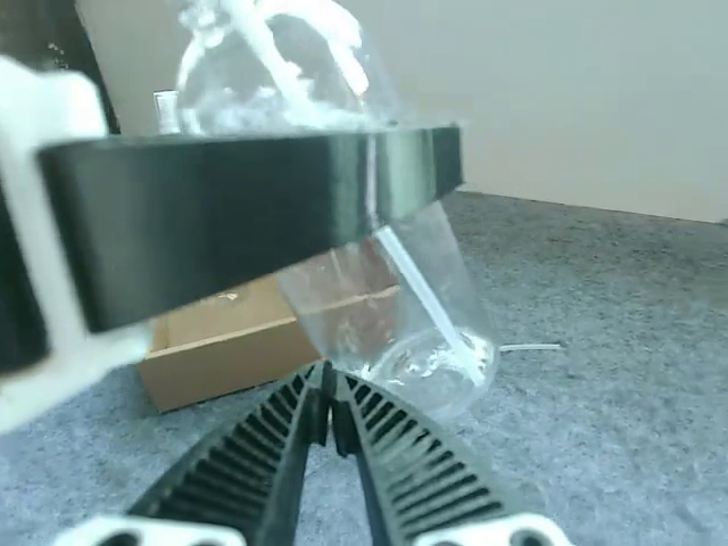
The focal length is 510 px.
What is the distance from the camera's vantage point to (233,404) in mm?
292

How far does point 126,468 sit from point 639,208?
0.411m

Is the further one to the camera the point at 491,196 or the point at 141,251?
the point at 491,196

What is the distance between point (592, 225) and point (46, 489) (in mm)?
403

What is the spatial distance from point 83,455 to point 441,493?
0.257 meters

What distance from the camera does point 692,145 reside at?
1.259ft

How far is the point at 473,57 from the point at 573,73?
8.3cm

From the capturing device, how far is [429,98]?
0.471 metres

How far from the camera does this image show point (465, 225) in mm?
441

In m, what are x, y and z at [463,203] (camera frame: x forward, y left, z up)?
(0.478, -0.081, 0.066)

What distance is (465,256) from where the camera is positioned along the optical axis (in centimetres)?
40.0

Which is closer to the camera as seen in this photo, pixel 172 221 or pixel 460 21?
pixel 172 221

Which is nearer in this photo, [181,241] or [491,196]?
[181,241]

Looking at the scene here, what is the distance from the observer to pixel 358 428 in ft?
0.335

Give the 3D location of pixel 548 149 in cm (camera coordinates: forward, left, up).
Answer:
(43.9, -14.7, 10.6)

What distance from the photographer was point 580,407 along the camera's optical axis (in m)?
0.265

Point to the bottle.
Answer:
(398,307)

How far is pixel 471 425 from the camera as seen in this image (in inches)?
10.35
